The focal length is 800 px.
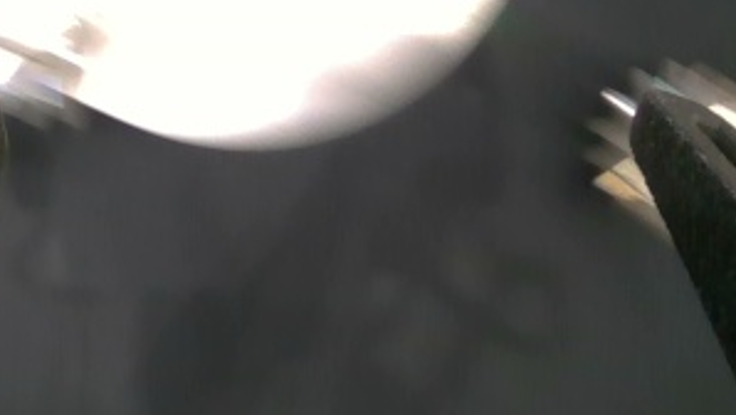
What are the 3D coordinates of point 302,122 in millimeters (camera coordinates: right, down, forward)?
(-18, -22, 209)

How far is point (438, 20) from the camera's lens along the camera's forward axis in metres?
0.203

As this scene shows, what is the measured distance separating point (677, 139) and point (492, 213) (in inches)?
4.50

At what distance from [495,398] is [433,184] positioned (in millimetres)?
72

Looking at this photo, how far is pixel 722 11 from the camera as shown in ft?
0.717

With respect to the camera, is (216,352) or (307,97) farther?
(216,352)

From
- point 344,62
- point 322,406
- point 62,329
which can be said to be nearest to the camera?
point 344,62

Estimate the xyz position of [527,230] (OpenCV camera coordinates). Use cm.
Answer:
(4.3, 0.6, 23.5)

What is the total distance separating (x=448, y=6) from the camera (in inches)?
7.98

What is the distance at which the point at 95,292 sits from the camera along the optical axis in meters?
0.224

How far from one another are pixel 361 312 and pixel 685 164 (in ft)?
0.441

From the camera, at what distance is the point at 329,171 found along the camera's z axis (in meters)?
0.221

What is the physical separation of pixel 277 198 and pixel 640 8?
0.107 meters

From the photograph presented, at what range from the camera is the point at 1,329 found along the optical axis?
22.4 cm

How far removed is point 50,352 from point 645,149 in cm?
17.6

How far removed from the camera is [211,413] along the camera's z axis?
243 millimetres

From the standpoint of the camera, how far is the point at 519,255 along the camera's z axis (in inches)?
9.35

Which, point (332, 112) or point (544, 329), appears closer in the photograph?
point (332, 112)

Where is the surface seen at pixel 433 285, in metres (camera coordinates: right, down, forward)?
(0.018, 0.022, 0.237)

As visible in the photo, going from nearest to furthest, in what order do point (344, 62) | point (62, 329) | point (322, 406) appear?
point (344, 62) → point (62, 329) → point (322, 406)

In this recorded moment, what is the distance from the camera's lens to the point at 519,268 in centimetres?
23.9

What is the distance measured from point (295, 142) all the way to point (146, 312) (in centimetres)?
6.7

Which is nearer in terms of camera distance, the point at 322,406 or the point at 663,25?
the point at 663,25
